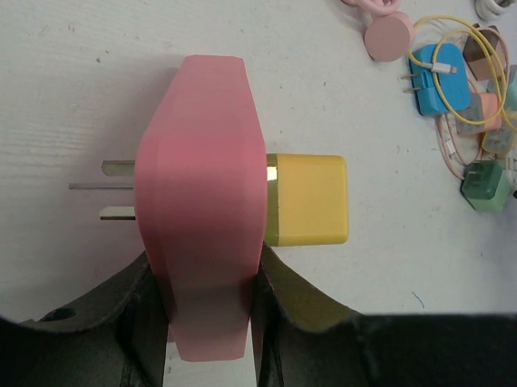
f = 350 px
**Question:** Suppose the pink socket and the yellow plug swapped spots. In the image, which side of the pink socket would the yellow plug then be on: left or right?
**Answer:** left

**Question:** If two balls were rolled at equal speed straight from the camera, one to the pink socket and one to the yellow plug, which object would be hit first, the pink socket or the yellow plug?
**Answer:** the pink socket

**Question:** Tapping the yellow plug on its right side as the camera sees it: will that move the yellow plug away from the pink socket?
**Answer:** no

